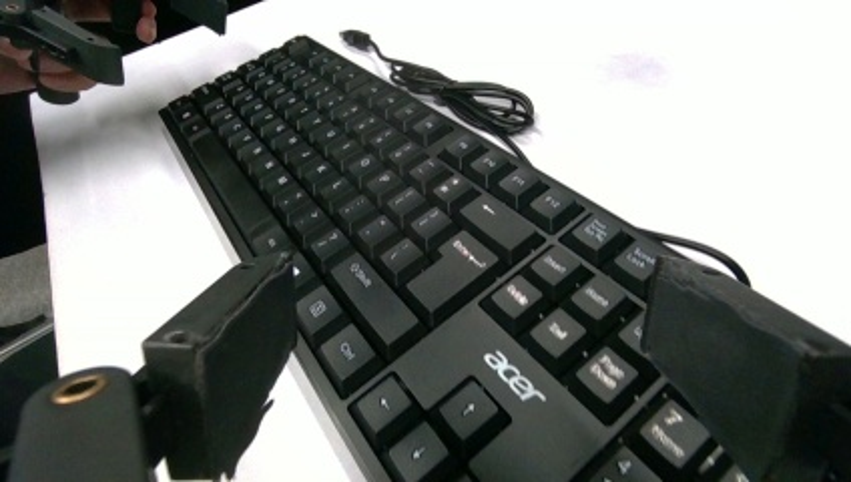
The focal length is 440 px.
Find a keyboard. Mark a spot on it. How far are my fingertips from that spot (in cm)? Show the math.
Where the fingertips would meet: pixel (459, 274), depth ≈ 11.2 cm
Keyboard: pixel (470, 276), depth ≈ 16.1 cm
Forward = object depth − fingertip depth = 16.1 − 11.2 = 4.9 cm
Right of the fingertips ≈ 0.8 cm
Down from the fingertips ≈ 0.4 cm
Straight-line distance = √(forward² + right² + down²) = √(4.9² + 0.8² + 0.4²) = 5.0 cm
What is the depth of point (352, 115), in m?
0.25
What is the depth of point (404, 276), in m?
0.17
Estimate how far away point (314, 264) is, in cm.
19.0
